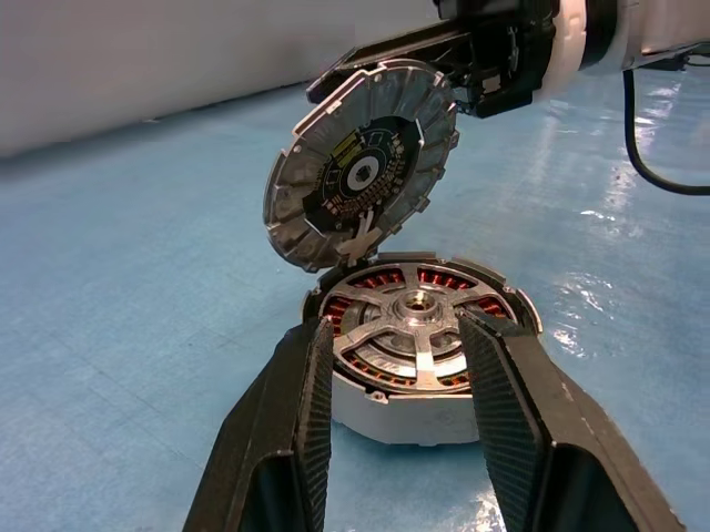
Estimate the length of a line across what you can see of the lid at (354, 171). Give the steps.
Real size ~ 8.7 cm
Opposite edges: (272, 244), (450, 87)
Size in pixels = sqrt((450 - 272)**2 + (244 - 87)**2) = 237 px
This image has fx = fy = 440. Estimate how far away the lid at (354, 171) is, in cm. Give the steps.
Distance from the camera = focal length * real size / size in pixels = 440 * 8.7 / 237 = 16.2 cm
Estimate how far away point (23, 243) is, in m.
0.29
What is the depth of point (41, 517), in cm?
14.5
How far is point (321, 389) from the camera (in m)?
0.08
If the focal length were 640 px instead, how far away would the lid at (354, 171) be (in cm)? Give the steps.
Distance from the camera = focal length * real size / size in pixels = 640 * 8.7 / 237 = 23.5 cm
